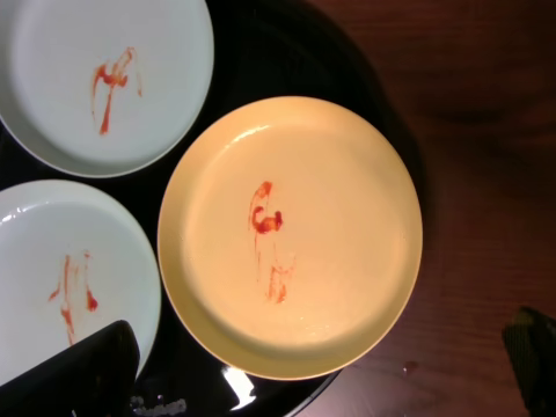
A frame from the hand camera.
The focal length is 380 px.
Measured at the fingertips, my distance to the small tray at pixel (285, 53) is 24.3 centimetres.
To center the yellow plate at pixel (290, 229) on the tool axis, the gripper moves 1.6 centimetres left and 5.2 centimetres down.
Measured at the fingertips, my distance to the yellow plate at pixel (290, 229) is 16.9 centimetres.
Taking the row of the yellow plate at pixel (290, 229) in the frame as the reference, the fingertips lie below it.
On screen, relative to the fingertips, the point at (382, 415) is lower.
